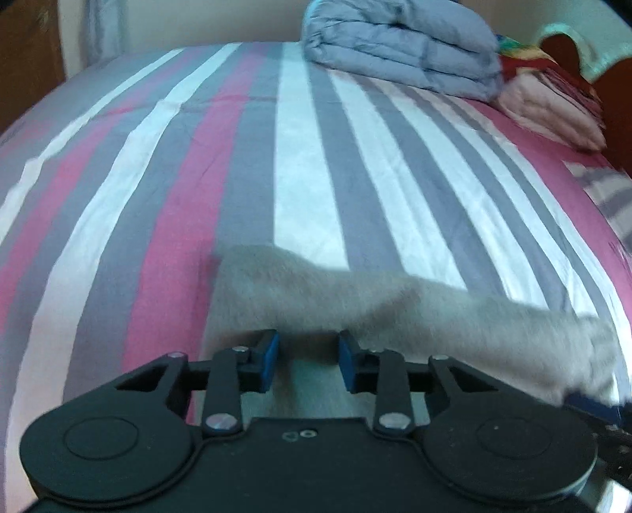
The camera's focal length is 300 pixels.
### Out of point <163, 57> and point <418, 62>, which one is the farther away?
Point <163, 57>.

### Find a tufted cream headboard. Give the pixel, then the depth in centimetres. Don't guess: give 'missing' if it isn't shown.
missing

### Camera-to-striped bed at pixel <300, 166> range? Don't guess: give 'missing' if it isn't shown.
29.6 cm.

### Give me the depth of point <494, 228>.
27.8 cm.

